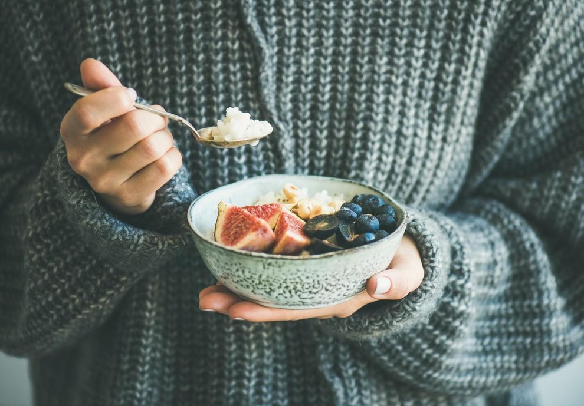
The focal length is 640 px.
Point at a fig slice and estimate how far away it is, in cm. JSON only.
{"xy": [242, 229], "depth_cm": 43.5}
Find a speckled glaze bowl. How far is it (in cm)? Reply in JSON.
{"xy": [290, 268], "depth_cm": 40.3}
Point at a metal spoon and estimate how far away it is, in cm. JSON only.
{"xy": [197, 134], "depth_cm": 46.8}
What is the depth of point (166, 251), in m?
0.478
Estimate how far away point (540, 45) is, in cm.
56.9
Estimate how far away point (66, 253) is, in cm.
54.2
